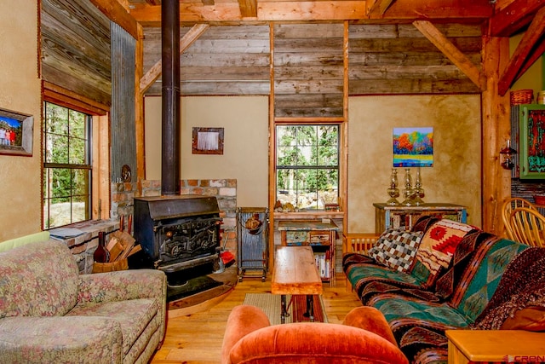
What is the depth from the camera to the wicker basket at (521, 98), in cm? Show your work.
Opposite edges: (509, 98), (533, 95)
Actual span across the line of sight ≈ 30.0 cm
Apparent span = √((533 - 509)² + (98 - 95)²) = 24 px
Focal length ≈ 340 px
Distance = focal length × actual span / apparent span = 340 × 30.0 / 24 = 425.0 cm
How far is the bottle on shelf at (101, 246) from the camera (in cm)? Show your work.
Opposite edges: (101, 231), (101, 262)
Actual span across the line of sight ≈ 28.9 cm
Apparent span = 262 - 231 = 31 px
Distance = focal length × actual span / apparent span = 340 × 28.9 / 31 = 317.0 cm
